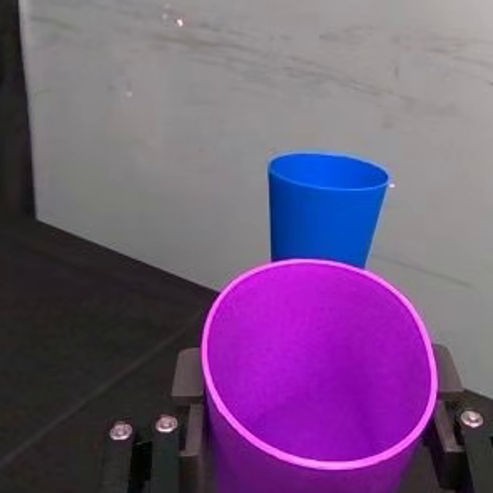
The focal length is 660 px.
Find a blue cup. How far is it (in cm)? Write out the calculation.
Pixel: (326, 198)
Edge pixels: (270, 204), (378, 213)
Span in the image = sqrt((378 - 270)**2 + (213 - 204)**2) = 108 px
Actual span ~ 5.4 cm
Distance = focal length * actual span / span in the image = 660 * 5.4 / 108 = 33.0 cm
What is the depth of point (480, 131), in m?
0.68
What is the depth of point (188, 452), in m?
0.14
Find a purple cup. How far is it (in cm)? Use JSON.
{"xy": [320, 368], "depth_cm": 17.5}
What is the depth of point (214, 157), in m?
0.88
